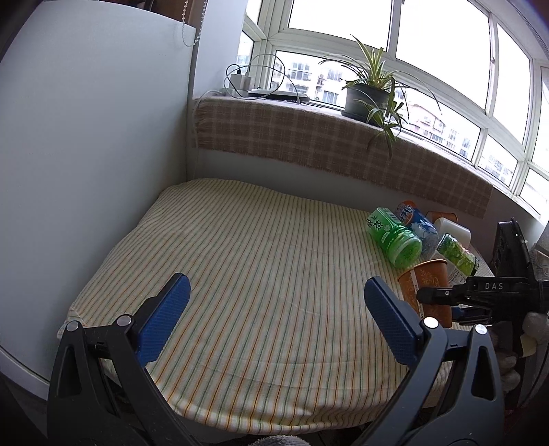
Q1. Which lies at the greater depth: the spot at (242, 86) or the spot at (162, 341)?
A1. The spot at (242, 86) is farther.

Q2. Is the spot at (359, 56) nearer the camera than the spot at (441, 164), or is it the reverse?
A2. Should be the spot at (441, 164).

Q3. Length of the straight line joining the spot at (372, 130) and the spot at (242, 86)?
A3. roughly 43.8 cm

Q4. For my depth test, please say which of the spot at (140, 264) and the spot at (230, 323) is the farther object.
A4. The spot at (140, 264) is more distant.

